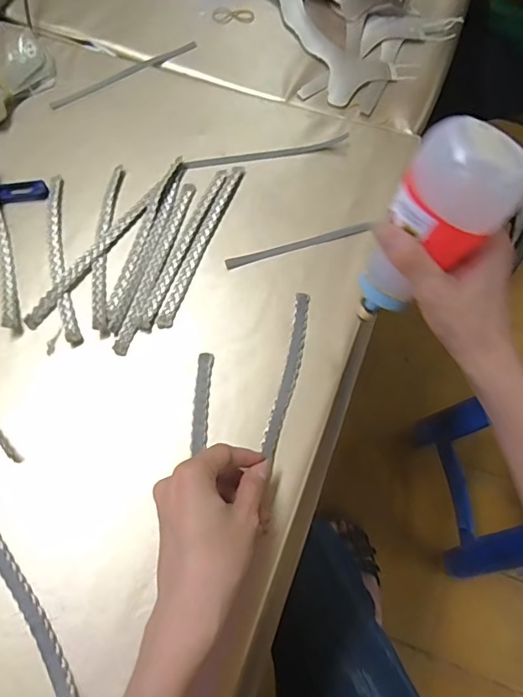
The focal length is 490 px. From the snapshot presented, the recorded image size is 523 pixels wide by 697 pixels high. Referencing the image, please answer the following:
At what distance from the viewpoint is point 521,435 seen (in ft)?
1.093

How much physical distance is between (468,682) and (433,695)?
0.073 meters

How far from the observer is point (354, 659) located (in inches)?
20.04

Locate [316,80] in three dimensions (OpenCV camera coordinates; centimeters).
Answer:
(6.4, -31.2, 57.3)

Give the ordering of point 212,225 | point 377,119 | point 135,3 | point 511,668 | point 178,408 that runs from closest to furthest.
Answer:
point 178,408
point 212,225
point 377,119
point 135,3
point 511,668

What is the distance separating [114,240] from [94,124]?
15.6 cm

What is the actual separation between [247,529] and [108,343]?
0.692ft

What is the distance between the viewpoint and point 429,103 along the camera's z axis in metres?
0.571

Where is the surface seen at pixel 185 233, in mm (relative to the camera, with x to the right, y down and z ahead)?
(-73, -112, 476)

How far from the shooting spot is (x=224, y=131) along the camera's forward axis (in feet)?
1.721

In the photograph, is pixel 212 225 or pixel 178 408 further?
pixel 212 225

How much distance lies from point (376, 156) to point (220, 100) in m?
0.187

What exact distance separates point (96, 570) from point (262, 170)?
396mm

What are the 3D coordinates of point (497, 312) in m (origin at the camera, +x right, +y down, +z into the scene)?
(0.158, -0.024, 0.329)

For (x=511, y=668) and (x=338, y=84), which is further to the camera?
(x=511, y=668)

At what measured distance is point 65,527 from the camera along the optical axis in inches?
14.83

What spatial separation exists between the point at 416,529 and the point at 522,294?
2.115ft

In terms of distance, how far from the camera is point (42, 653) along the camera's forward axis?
1.111ft

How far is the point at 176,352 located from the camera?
1.432 ft

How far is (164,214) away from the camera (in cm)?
48.6

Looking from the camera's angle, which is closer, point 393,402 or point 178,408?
point 178,408

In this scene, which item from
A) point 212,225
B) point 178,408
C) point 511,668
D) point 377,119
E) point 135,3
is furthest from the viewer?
point 511,668

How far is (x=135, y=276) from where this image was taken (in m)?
0.456
